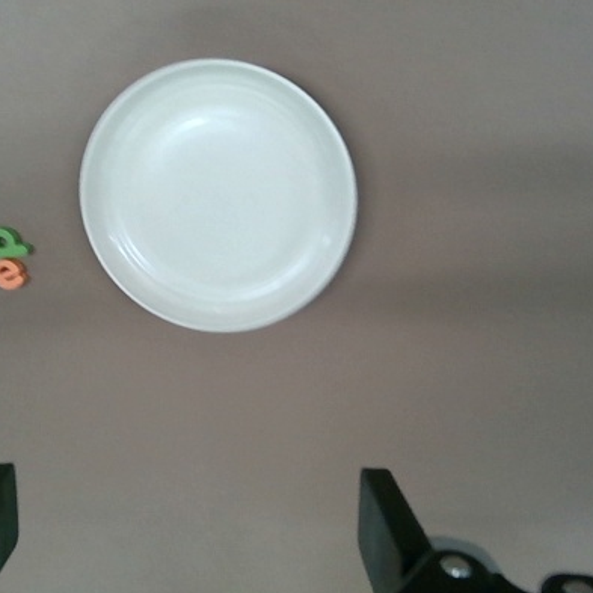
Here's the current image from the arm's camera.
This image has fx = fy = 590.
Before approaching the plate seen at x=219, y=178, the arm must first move four millimetres right and ninety-four millimetres up.
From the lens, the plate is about four hundred thirty-five millimetres away.
